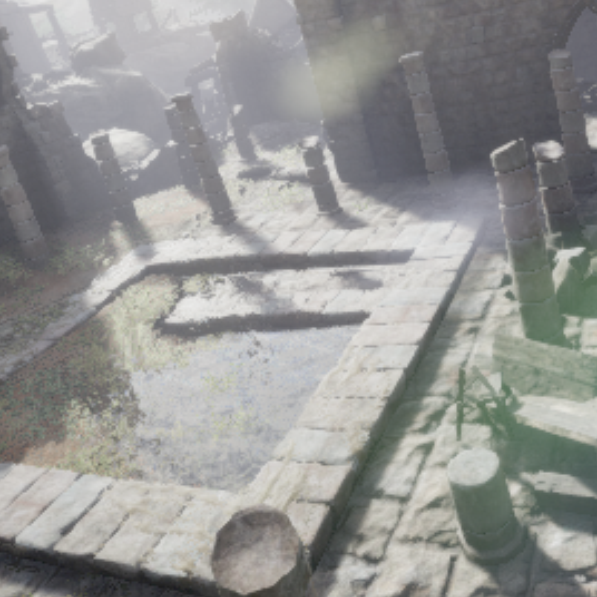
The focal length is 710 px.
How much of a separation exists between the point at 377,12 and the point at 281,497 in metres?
14.2

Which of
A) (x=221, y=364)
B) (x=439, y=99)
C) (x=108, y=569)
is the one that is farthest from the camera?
(x=439, y=99)

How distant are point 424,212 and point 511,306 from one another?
5.90 metres

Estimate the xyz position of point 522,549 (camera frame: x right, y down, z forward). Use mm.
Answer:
(2415, 2558, 8046)

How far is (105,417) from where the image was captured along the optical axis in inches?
537

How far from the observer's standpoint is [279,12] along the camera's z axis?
42871mm

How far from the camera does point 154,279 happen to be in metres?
18.8

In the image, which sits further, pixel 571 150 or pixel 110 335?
pixel 110 335

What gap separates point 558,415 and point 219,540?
212 inches

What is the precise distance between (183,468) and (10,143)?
14768mm

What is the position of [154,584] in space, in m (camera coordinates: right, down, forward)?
(-1.54, 3.10, 9.29)

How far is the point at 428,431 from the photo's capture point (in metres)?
10.2

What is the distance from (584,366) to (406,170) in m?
12.7

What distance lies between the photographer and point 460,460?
8.13 m

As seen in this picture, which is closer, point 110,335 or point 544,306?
point 544,306

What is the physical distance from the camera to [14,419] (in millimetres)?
14389

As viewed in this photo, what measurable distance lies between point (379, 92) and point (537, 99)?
4.62 meters

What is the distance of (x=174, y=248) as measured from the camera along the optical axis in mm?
19373

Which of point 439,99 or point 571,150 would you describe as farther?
point 439,99

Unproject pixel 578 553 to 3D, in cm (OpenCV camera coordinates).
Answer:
(292, 254, 778)

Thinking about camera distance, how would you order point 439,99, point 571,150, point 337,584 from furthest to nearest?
point 439,99 → point 571,150 → point 337,584

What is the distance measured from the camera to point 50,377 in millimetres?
15464

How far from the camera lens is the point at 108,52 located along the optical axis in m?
38.1
